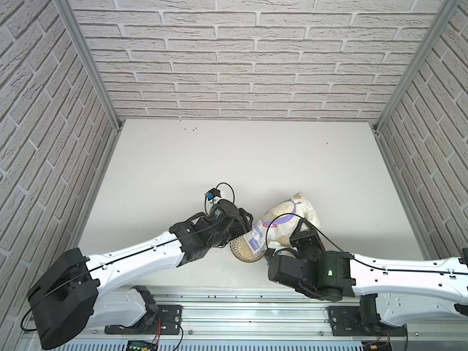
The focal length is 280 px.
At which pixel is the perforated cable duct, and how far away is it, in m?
(114, 349), 0.712 m
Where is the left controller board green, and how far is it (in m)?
(133, 347), 0.733 m
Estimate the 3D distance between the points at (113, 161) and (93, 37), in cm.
46.5
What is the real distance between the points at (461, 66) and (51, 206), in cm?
129.5
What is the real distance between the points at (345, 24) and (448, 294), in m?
0.806
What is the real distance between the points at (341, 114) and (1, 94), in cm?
117.8
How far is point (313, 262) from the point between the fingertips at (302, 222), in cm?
18.4
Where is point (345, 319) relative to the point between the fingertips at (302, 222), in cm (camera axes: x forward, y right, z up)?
-1.3, 11.1, -26.2
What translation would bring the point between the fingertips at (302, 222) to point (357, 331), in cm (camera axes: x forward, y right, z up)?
-2.7, 13.8, -28.3
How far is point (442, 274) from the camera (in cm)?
45.0
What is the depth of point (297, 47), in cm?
97.7
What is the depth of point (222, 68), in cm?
104.2
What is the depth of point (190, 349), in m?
0.714
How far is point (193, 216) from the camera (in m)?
0.653
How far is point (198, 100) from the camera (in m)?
1.164
